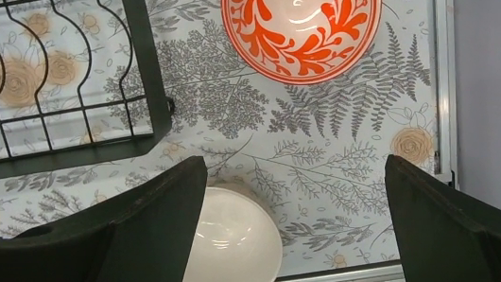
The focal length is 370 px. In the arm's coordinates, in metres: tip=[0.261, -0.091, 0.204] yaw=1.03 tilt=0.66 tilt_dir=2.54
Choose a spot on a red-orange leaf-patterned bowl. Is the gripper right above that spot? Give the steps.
Red-orange leaf-patterned bowl: pixel (302, 0)
Spot straight below the gripper: (287, 91)
Gap right in the image ≈ 0.012 m
Gap up in the image ≈ 0.079 m
Image right, in the arm's axes = (cos(yaw), sin(yaw)) = (cos(1.03), sin(1.03)) = (0.515, 0.857)
Image up, in the arm's axes = (-sin(yaw), cos(yaw)) = (-0.857, 0.515)
Move = gap right × image right + gap up × image up = 0.012 × (0.515, 0.857) + 0.079 × (-0.857, 0.515) = (-0.062, 0.051) m
Goal = tip + move = (0.261, -0.091) + (-0.062, 0.051) = (0.199, -0.040) m
Distance to move = √((-0.062)² + 0.051²) = 0.080 m
Lined up (within 0.02 m)? 0.080 ≥ 0.02, so no
